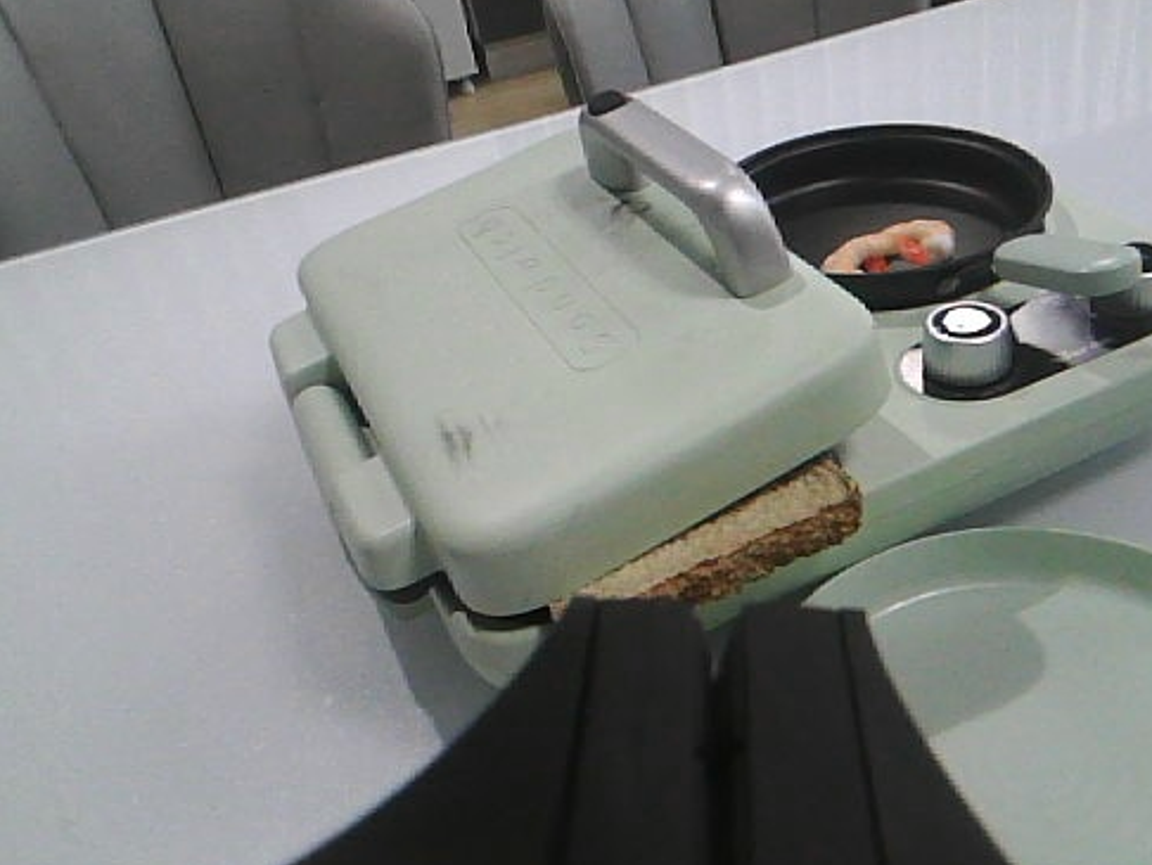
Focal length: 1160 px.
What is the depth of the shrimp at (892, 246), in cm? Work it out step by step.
Real size ≈ 5.9 cm
Edges: (828, 257), (954, 236)
Apparent size = √((954 − 828)² + (257 − 236)²) = 128 px
Depth = focal length × real size ÷ apparent size = 1160 × 5.9 ÷ 128 = 53.5 cm
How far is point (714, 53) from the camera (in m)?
1.43
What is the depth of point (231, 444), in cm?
58.5
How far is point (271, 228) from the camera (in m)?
0.80
